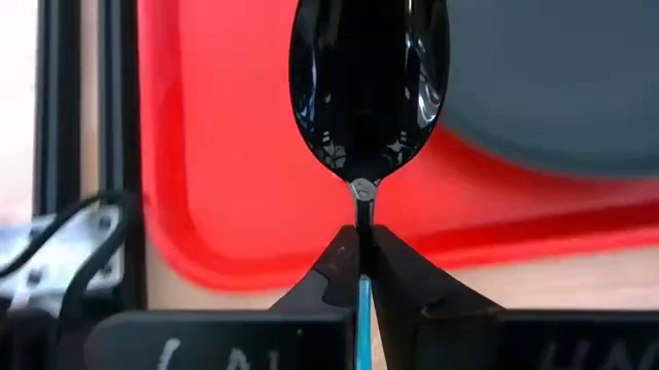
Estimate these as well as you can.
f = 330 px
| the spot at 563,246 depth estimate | 7.0 in |
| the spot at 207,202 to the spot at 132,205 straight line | 2.0 in |
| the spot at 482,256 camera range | 7.2 in |
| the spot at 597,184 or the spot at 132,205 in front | the spot at 597,184 |
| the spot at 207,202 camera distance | 9.1 in |
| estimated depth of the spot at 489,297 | 7.8 in |
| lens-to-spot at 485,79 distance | 8.0 in |
